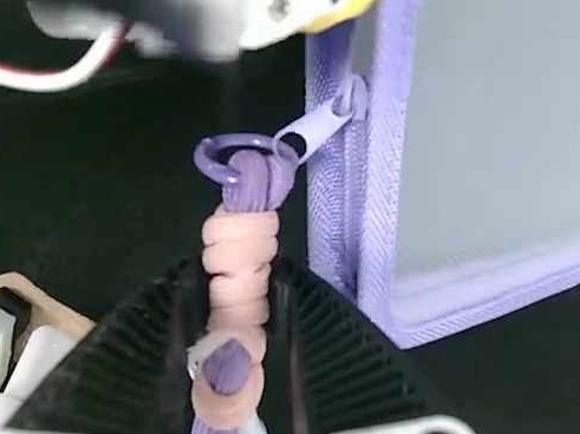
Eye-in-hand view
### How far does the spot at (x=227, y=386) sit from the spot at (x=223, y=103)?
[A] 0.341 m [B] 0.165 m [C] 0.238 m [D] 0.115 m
D

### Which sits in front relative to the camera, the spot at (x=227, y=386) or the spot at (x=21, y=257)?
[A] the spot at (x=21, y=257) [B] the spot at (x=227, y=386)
B

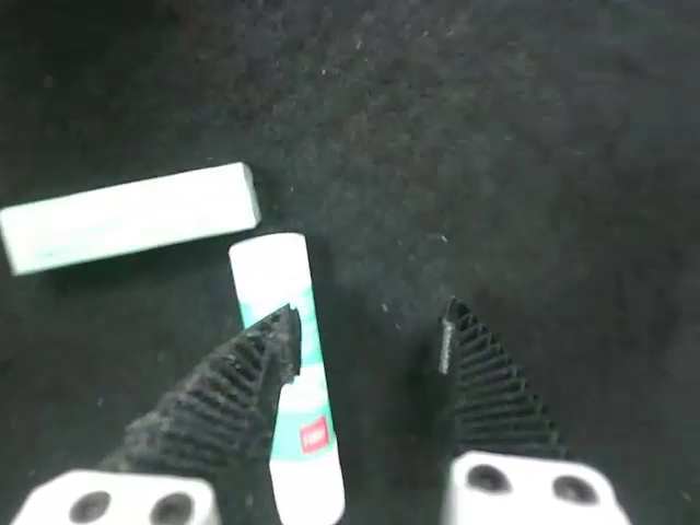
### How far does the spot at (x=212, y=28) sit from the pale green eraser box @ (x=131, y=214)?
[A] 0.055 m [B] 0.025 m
A

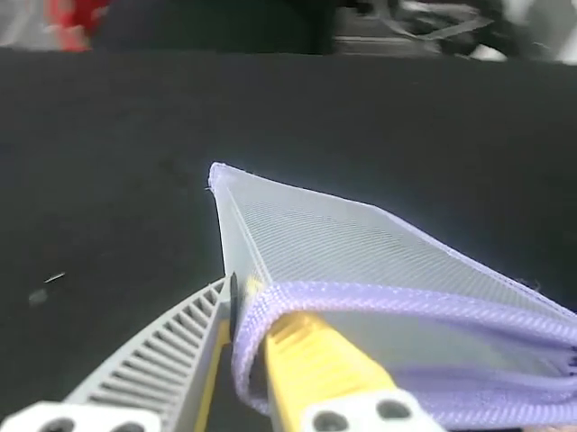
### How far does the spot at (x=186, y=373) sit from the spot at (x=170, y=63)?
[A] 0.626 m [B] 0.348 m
B

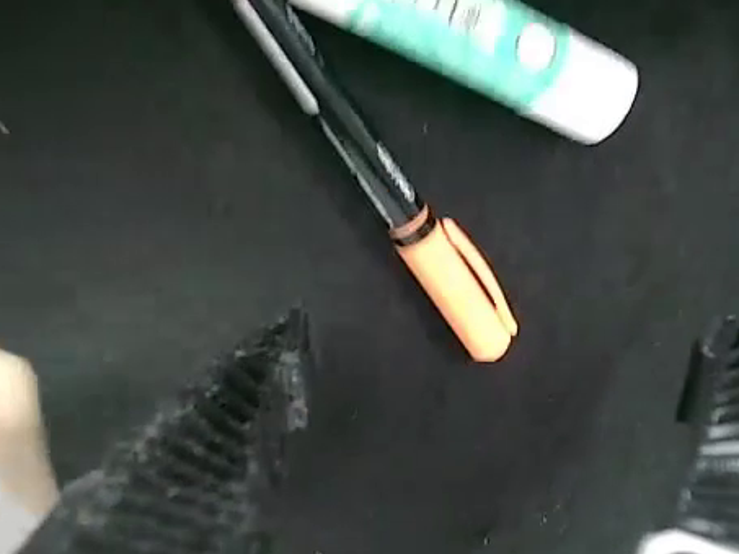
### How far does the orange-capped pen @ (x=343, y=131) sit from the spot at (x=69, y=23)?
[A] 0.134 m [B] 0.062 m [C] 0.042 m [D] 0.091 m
B

